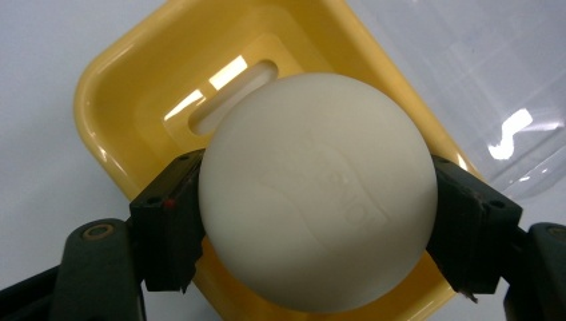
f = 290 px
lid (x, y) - 506,80
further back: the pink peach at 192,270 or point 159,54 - pink peach not found
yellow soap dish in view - yes
